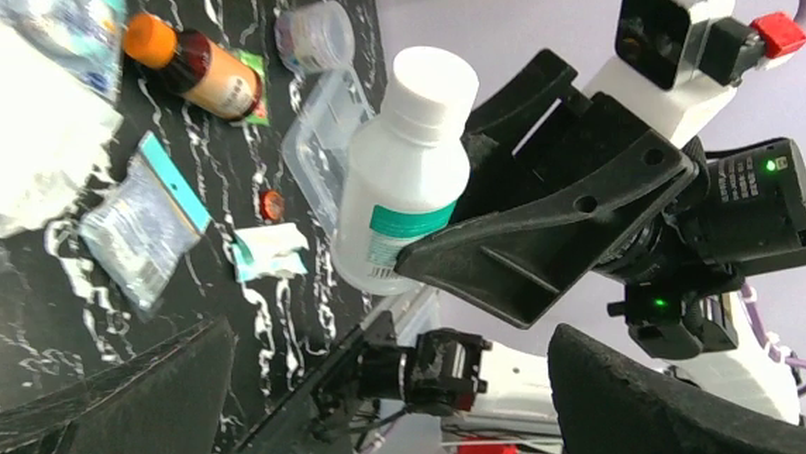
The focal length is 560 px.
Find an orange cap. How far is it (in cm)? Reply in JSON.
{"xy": [151, 41], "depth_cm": 33.6}
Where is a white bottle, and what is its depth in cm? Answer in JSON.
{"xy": [407, 164], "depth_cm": 18.4}
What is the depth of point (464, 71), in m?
0.180
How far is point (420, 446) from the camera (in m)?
0.835
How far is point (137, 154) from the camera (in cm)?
35.7
